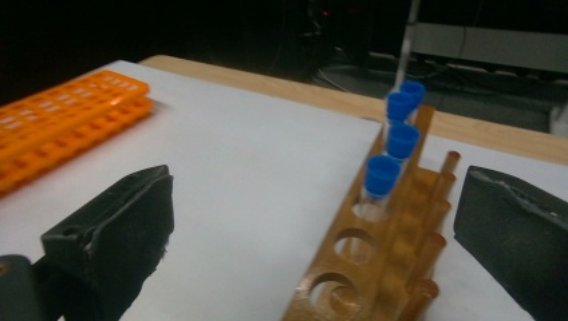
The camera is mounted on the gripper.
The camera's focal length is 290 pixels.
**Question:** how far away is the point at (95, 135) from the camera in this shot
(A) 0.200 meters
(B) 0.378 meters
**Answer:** (B)

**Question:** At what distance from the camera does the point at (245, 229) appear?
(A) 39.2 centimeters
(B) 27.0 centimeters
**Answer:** (B)

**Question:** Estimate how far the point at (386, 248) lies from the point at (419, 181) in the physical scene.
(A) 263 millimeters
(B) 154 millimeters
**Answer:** (B)

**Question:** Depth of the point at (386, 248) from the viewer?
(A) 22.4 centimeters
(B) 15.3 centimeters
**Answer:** (B)

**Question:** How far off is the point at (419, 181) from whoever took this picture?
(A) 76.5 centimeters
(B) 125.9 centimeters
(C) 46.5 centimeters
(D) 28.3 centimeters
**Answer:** (D)

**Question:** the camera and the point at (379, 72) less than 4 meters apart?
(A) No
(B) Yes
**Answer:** (B)

